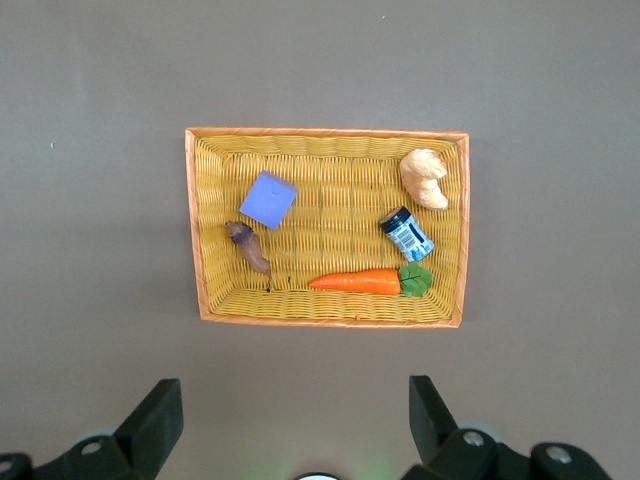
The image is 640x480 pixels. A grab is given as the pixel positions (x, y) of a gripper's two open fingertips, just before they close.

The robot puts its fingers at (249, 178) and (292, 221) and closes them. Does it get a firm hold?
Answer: Yes

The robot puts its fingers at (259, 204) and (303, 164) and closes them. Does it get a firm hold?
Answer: No

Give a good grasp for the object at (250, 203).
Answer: [[248, 186], [294, 214]]

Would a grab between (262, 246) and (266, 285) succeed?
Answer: No

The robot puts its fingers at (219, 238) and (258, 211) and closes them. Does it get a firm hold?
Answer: No

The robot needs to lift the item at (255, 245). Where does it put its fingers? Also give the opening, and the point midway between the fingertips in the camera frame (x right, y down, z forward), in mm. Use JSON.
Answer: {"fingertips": [[237, 253], [266, 238]], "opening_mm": 51, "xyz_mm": [-105, 7, 583]}

